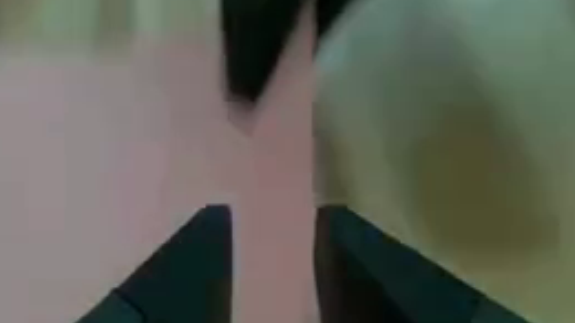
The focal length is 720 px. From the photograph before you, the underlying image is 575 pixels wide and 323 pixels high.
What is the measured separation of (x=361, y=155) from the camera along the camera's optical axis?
0.882 ft

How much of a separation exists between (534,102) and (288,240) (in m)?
0.11

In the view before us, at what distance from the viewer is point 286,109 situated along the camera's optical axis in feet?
0.71

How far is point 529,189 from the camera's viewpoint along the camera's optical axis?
255 mm

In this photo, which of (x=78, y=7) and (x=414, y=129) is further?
(x=78, y=7)

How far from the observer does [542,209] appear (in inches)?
9.80

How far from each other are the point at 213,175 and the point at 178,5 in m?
0.11

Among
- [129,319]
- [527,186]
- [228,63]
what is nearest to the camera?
[129,319]

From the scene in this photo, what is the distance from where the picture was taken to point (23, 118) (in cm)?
29.2

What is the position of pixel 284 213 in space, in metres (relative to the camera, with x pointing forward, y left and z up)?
(0.253, 0.002, -0.018)

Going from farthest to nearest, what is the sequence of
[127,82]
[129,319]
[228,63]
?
[127,82]
[228,63]
[129,319]

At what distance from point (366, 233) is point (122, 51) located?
24.3 centimetres

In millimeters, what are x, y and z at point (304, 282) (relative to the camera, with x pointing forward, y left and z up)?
(236, -5, -39)

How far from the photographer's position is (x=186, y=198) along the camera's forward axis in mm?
260

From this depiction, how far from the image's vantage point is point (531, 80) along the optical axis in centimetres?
28.8

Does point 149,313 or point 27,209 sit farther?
point 27,209

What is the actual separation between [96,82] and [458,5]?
6.42 inches

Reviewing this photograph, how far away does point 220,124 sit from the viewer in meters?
0.28

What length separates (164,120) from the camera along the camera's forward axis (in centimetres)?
28.6

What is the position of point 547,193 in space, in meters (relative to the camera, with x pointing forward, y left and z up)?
(0.253, -0.087, -0.010)

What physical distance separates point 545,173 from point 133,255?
5.71 inches

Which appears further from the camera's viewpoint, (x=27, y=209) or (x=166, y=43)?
(x=166, y=43)

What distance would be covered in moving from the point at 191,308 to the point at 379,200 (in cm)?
18.8
